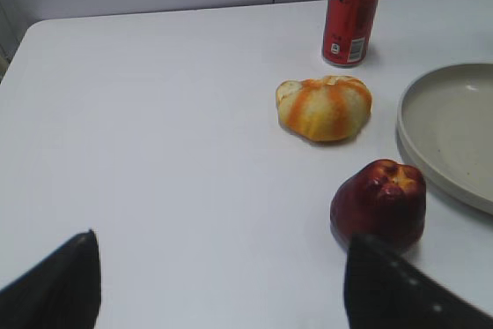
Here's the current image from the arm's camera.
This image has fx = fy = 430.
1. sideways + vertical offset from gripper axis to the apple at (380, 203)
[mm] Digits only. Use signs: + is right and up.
124, -83
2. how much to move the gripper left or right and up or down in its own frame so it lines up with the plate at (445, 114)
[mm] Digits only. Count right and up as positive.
247, -61
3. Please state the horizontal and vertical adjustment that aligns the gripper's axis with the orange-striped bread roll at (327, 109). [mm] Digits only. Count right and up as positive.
112, -46
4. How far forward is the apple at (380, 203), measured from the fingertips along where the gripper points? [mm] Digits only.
191
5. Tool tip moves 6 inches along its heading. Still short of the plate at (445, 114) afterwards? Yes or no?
Yes
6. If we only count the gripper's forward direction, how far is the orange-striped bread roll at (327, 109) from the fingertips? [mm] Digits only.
318
